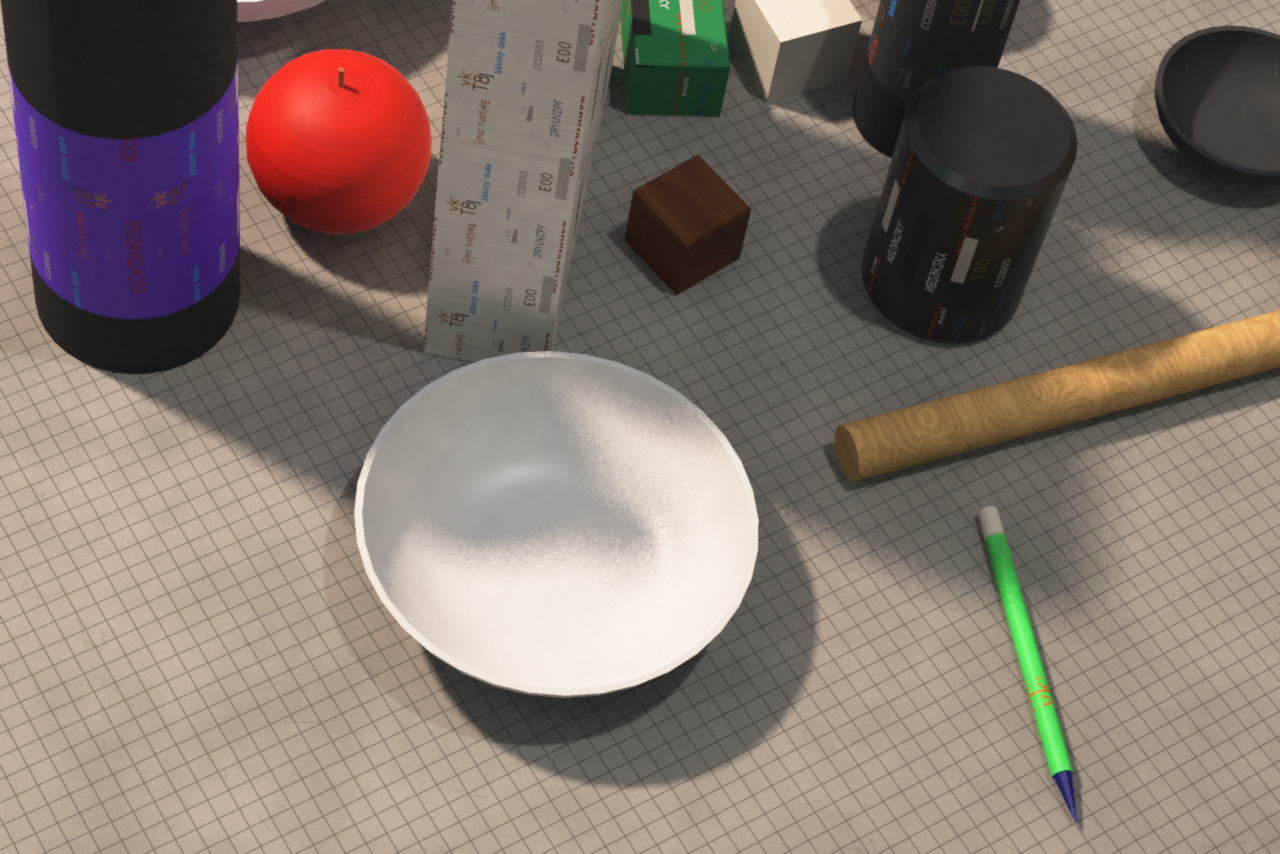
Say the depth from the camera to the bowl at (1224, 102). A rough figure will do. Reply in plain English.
Looks like 1.31 meters.

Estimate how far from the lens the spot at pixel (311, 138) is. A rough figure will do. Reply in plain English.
About 1.15 meters.

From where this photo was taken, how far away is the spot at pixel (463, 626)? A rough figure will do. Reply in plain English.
I'd estimate 1.10 meters.

